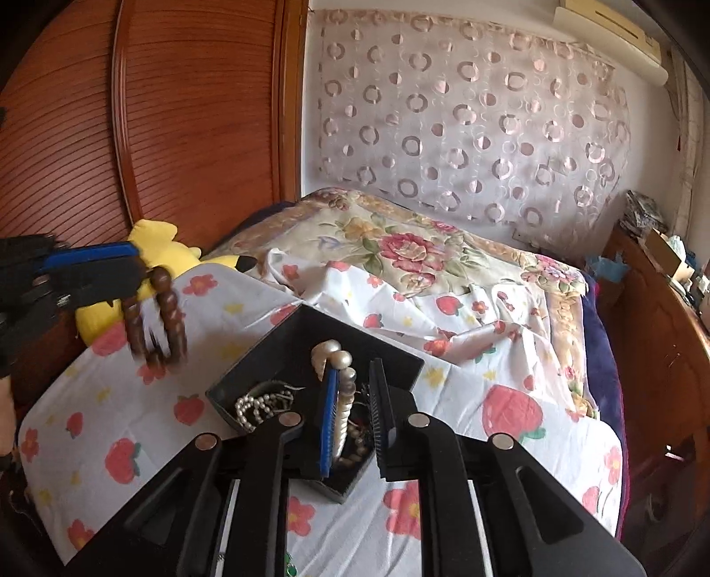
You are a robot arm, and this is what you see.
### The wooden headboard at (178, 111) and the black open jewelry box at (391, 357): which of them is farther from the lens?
The wooden headboard.

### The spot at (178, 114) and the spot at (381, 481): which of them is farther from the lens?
The spot at (178, 114).

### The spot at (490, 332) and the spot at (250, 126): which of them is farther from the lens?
The spot at (250, 126).

